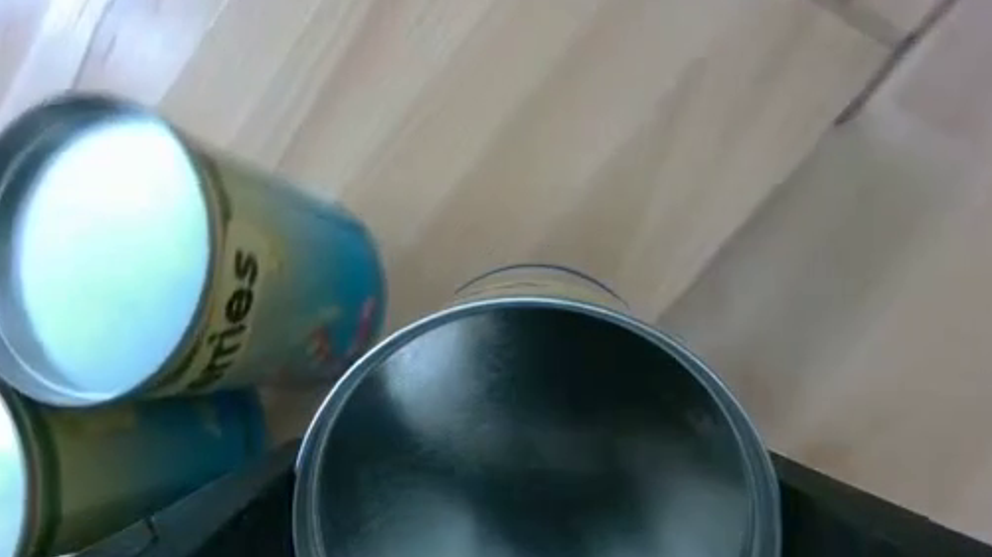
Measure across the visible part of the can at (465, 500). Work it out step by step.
Actual size: about 6.6 cm
Edges: (295, 500), (779, 500)
Size in pixels = 779 - 295 = 484 px
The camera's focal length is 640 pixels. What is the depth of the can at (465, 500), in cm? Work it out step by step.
Depth = focal length * actual size / size in pixels = 640 * 6.6 / 484 = 8.7 cm
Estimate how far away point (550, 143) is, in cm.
21.0
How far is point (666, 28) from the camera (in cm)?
20.0
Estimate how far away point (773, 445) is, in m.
0.23
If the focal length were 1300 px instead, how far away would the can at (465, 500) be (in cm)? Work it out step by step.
Depth = focal length * actual size / size in pixels = 1300 * 6.6 / 484 = 17.7 cm
